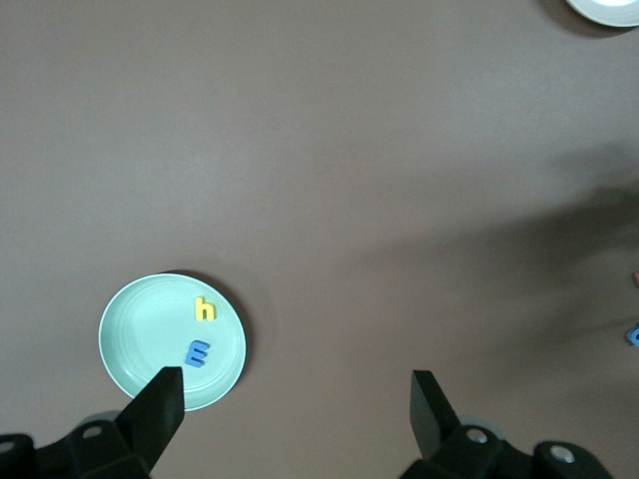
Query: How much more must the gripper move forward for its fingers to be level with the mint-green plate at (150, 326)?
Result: approximately 14.5 in
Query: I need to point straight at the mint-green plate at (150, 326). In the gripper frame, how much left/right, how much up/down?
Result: left by 9.1 in, down by 3.4 in
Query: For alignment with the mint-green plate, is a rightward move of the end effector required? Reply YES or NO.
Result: NO
